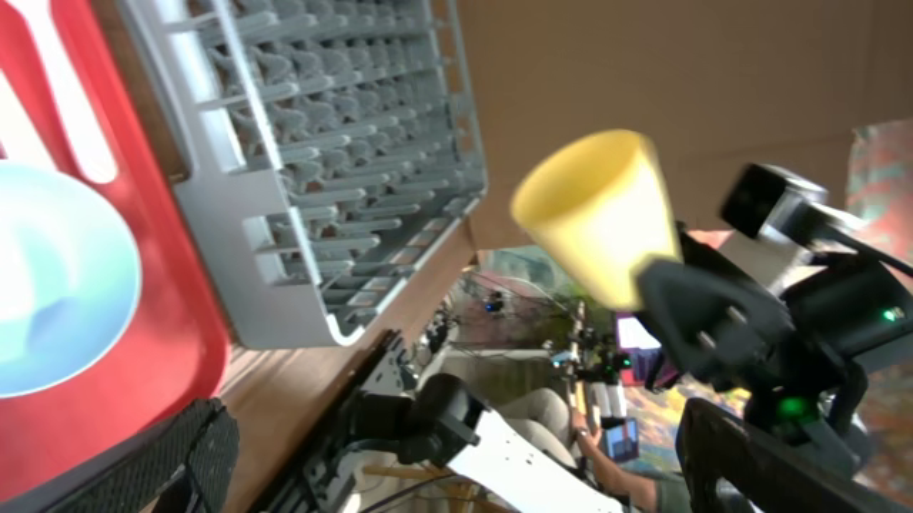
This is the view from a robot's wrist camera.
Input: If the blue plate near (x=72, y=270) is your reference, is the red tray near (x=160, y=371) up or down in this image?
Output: down
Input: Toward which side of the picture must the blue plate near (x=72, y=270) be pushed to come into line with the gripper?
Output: right
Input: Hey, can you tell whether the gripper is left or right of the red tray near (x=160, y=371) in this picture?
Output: right
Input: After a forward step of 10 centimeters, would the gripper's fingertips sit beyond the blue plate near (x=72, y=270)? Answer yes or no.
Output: no
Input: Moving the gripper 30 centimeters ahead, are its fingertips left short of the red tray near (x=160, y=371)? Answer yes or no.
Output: no
